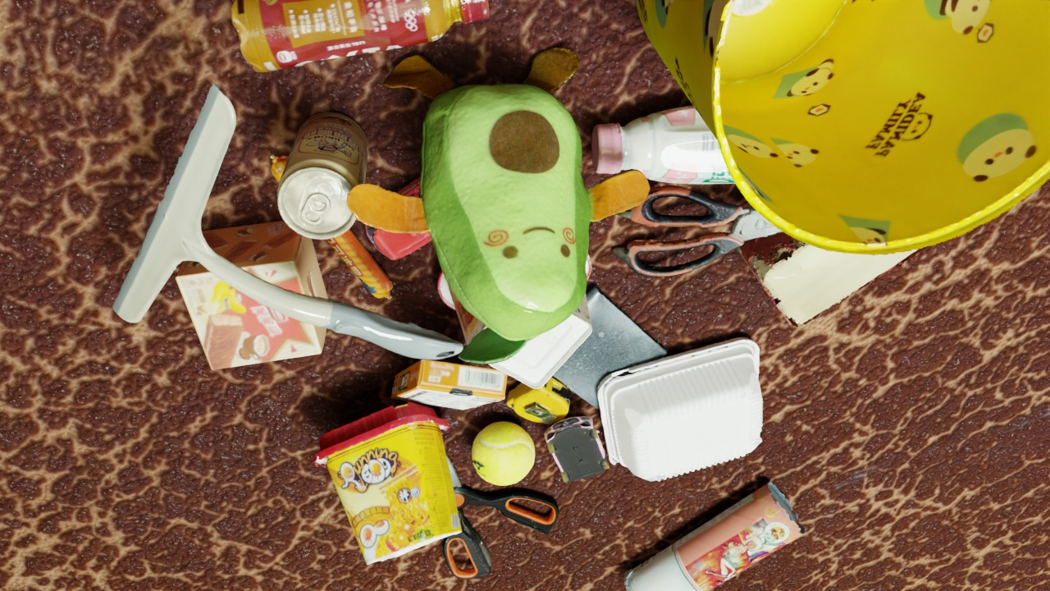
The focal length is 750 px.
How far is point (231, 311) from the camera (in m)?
0.596
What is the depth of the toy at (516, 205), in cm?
54.3
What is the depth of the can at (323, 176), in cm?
56.5
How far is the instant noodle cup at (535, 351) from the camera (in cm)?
64.3
